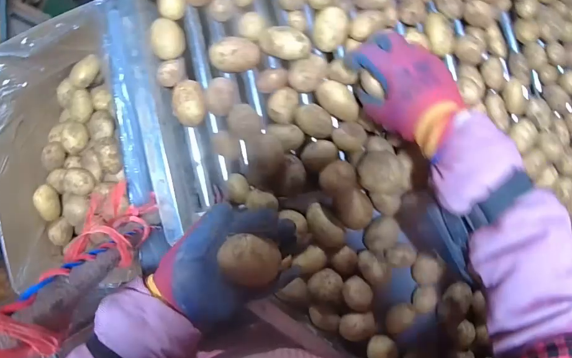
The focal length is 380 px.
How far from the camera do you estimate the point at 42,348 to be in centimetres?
13.0

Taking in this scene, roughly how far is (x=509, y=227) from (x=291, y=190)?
0.852 ft

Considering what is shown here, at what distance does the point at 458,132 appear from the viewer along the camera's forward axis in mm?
316

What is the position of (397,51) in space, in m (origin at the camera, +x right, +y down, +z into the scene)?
(0.114, -0.129, 0.360)

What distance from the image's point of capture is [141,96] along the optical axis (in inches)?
17.17

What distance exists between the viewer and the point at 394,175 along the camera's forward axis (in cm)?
42.9

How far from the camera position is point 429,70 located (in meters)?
0.348

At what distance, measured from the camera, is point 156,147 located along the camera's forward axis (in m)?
0.441

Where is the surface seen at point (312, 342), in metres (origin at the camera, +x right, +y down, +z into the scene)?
(0.038, 0.209, 0.459)

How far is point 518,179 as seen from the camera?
292 mm

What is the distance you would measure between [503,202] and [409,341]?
0.970 feet

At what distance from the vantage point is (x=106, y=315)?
1.034 ft

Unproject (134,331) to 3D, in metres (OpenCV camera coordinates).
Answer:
(-0.135, 0.137, 0.306)

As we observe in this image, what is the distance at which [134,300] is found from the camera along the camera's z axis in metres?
0.325
